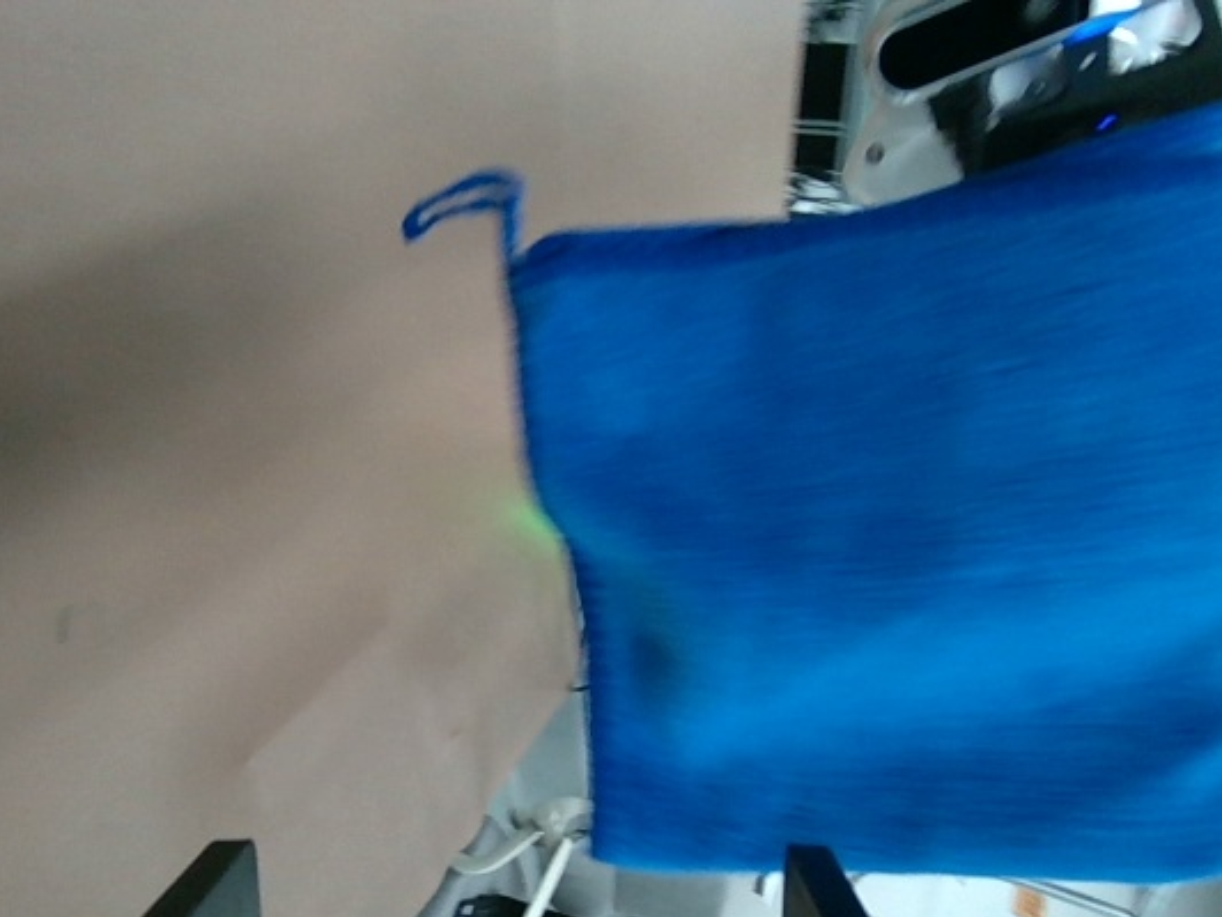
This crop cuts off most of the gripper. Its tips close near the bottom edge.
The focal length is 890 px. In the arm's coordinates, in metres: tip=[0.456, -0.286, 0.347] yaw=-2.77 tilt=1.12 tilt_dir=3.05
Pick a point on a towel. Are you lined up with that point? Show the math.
Towel: pixel (915, 483)
Spot straight below the gripper: left of the picture
Error right in the picture ≈ 0.040 m
Error up in the picture ≈ 0.078 m
Picture right, in the arm's axes = (cos(yaw), sin(yaw)) = (cos(-2.77), sin(-2.77)) = (-0.932, -0.363)
Picture up, in the arm's axes = (-sin(yaw), cos(yaw)) = (0.363, -0.932)
Move = error right × picture right + error up × picture up = 0.040 × (-0.932, -0.363) + 0.078 × (0.363, -0.932) = (-0.009, -0.087) m
Goal = tip + move = (0.456, -0.286) + (-0.009, -0.087) = (0.447, -0.373) m
Distance to move = √((-0.009)² + (-0.087)²) = 0.087 m
Lined up (within 0.02 m)? 0.087 ≥ 0.02, so no
